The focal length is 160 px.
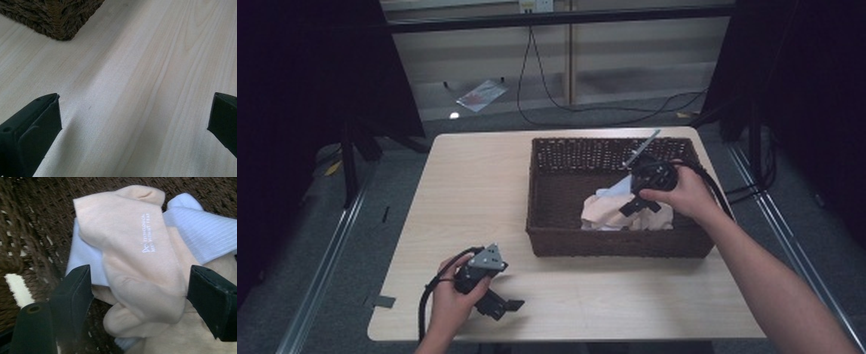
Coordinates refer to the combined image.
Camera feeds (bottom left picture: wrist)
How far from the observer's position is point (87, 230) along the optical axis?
14.9cm

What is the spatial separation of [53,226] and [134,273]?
134 mm

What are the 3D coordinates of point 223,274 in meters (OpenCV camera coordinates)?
(0.096, 0.008, 0.141)

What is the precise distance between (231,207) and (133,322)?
0.557 feet

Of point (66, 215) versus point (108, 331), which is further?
point (66, 215)

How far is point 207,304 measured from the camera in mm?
77

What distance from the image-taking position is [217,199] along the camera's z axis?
0.596 ft

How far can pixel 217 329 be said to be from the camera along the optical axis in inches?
2.79

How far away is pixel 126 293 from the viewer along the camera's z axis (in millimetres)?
129

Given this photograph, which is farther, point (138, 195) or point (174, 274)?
point (138, 195)

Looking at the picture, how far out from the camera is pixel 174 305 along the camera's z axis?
11.7cm

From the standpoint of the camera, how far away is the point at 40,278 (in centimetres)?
14.8

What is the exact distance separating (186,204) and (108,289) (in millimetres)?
126

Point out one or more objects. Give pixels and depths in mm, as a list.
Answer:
- pale blue ribbed cloth (213,232): 140 mm
- dark brown woven wicker basket (2,232): 140 mm

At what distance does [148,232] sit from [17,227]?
126 millimetres

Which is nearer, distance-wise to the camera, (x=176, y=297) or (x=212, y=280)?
(x=212, y=280)

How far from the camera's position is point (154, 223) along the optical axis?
0.468 ft

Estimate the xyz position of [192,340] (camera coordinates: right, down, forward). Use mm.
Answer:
(71, 71, 149)
